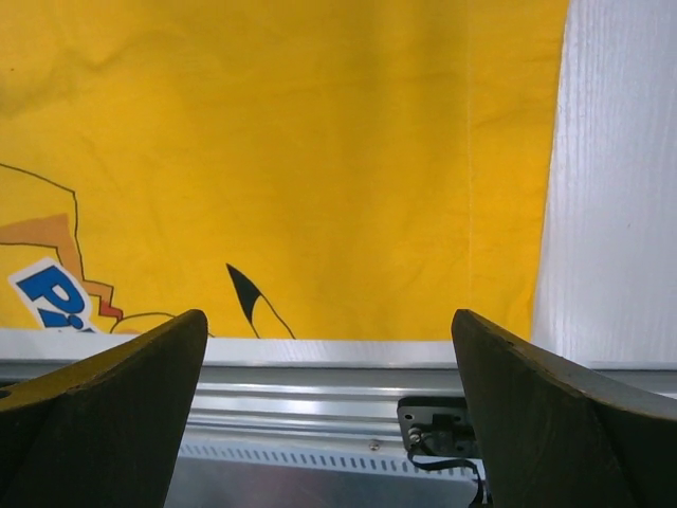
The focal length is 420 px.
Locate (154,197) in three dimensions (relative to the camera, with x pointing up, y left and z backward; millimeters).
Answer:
(43, 132, -297)

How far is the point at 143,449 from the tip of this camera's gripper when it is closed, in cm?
7.1

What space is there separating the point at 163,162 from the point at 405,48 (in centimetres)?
17.3

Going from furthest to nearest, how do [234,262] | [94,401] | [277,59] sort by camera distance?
[234,262]
[277,59]
[94,401]

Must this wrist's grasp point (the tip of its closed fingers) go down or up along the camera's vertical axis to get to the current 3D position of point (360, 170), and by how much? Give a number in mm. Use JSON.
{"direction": "up", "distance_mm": 73}

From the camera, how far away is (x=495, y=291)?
27.9 centimetres

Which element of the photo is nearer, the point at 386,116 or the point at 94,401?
the point at 94,401

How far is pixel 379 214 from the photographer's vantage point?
267 mm

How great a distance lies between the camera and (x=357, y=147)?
24.6 cm

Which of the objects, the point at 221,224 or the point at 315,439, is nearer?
the point at 221,224

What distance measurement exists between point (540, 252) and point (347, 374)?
0.619 feet

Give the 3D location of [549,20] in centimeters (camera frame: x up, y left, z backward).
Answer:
(11.1, -9.9, -19.2)

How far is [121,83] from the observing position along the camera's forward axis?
254mm

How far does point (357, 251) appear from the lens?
0.29 metres

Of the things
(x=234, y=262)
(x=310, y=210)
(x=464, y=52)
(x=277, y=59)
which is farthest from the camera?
(x=234, y=262)

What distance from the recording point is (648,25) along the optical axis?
0.613 feet

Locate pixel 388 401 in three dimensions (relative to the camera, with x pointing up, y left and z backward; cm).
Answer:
(-12.8, -4.5, -36.8)

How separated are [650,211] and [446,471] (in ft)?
0.97

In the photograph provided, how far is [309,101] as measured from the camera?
23.6 cm

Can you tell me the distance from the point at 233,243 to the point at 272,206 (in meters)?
0.05

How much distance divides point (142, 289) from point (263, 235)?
0.14 meters

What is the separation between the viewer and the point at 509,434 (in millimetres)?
102

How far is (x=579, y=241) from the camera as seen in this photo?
0.819 feet

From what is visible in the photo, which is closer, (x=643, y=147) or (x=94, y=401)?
(x=94, y=401)

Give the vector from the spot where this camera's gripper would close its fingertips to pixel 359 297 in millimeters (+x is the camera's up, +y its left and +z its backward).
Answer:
(-10, -19, -159)

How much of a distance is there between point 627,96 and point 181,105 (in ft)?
0.81

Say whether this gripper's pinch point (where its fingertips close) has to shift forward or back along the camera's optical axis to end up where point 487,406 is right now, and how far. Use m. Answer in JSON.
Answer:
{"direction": "back", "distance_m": 0.033}
